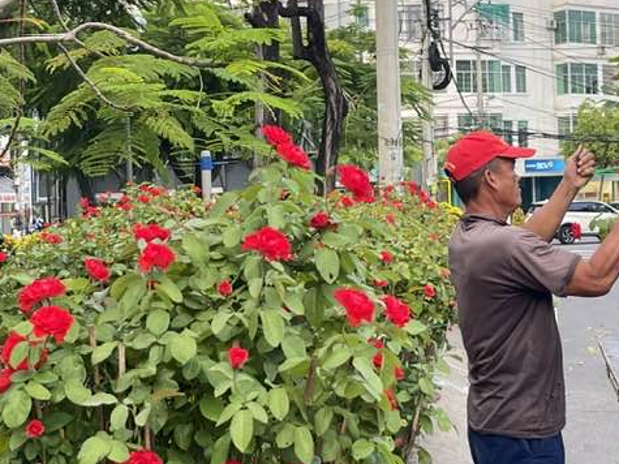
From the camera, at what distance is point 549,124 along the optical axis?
55159 millimetres

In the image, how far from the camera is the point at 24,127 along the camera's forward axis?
9500mm

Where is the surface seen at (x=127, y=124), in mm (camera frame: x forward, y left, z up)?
(7318, 1171, 692)

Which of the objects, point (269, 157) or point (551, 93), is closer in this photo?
point (269, 157)

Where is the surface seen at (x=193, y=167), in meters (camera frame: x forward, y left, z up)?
(16.76, 1.71, 0.95)

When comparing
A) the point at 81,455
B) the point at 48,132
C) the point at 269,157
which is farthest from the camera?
the point at 48,132

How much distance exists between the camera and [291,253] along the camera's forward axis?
7.73 feet

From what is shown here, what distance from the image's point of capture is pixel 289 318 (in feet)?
7.67

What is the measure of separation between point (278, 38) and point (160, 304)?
7.99 metres

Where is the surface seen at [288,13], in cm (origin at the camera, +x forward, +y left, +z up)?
(1155, 21, 223)

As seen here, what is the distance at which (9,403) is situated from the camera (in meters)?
2.22

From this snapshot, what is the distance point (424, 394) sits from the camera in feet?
15.2

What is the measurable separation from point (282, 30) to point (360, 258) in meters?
8.04

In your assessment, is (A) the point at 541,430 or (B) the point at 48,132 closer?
(A) the point at 541,430

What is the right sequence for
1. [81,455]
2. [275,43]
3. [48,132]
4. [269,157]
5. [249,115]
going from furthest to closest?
[249,115]
[275,43]
[48,132]
[269,157]
[81,455]

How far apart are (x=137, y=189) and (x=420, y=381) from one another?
4.94 metres

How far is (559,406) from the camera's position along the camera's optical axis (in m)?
3.38

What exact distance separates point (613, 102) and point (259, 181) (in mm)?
2806

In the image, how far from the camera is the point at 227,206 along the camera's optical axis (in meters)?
2.49

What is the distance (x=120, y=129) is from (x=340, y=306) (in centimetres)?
592

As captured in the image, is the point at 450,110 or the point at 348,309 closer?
the point at 348,309

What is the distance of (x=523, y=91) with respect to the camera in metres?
54.4

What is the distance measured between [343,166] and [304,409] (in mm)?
924
